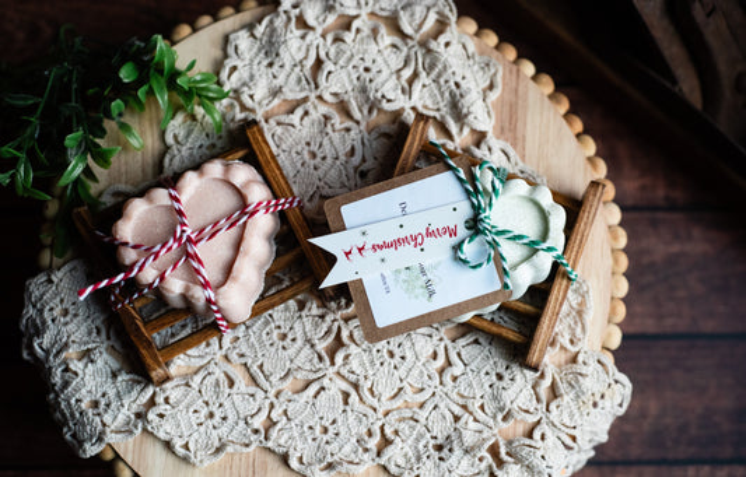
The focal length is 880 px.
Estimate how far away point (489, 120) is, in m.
0.454
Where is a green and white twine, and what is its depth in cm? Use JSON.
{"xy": [486, 224], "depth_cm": 40.8}
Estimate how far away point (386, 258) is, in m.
0.410
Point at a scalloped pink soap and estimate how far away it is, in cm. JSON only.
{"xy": [217, 253], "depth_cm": 41.4}
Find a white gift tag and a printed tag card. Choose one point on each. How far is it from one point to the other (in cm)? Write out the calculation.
White gift tag: at (396, 242), depth ≈ 41.1 cm
Printed tag card: at (407, 252), depth ≈ 41.1 cm
Difference in the image plane ≈ 0.7 cm
Depth difference = 41.1 - 41.1 = 0.0 cm
Total distance = √(difference in the image plane² + depth difference²) = √(0.7² + 0.0²) = 0.7 cm
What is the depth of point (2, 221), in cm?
52.7
